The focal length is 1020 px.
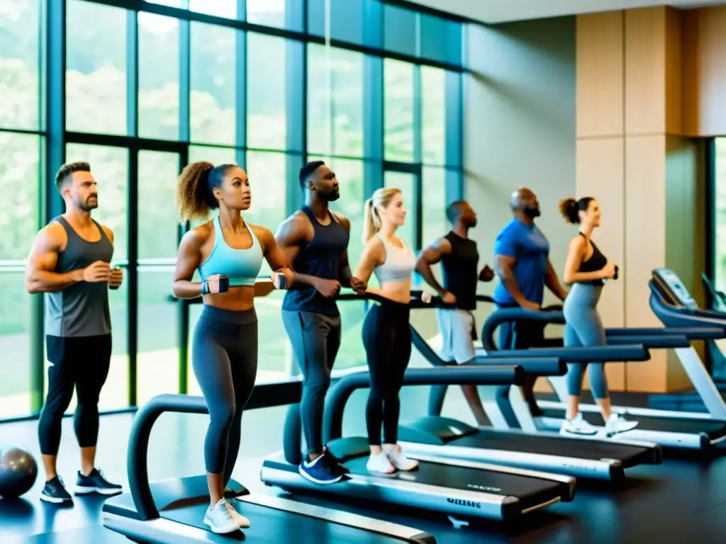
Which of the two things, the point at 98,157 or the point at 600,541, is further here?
the point at 98,157

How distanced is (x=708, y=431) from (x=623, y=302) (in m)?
3.08

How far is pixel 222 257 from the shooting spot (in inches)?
159

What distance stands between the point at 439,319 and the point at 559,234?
4153mm

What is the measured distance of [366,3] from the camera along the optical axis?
10.2 m

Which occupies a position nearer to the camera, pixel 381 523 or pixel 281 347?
pixel 381 523

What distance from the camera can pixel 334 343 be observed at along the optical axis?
5.11 meters

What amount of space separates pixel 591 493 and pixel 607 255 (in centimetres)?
469

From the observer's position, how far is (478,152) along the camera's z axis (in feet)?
35.9

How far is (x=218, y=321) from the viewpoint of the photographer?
4.03 meters

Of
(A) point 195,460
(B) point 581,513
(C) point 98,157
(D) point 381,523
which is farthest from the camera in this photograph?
(C) point 98,157

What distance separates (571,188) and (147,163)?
13.8ft

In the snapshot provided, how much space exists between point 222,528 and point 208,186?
54.5 inches

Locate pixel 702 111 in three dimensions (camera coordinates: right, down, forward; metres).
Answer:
(3.22, -1.53, 9.67)

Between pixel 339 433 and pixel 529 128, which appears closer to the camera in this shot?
pixel 339 433

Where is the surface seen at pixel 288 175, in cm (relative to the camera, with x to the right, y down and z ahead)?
(-70, -92, 966)

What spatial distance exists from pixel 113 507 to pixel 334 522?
3.19ft

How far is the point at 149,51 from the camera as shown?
8453 millimetres

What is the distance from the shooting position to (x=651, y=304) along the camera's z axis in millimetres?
7539

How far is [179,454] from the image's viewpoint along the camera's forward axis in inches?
250

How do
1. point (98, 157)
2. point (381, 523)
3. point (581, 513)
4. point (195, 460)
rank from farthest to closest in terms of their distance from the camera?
1. point (98, 157)
2. point (195, 460)
3. point (581, 513)
4. point (381, 523)

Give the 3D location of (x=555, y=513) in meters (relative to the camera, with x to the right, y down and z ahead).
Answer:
(0.94, 1.19, 4.99)

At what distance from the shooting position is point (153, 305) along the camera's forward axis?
856cm
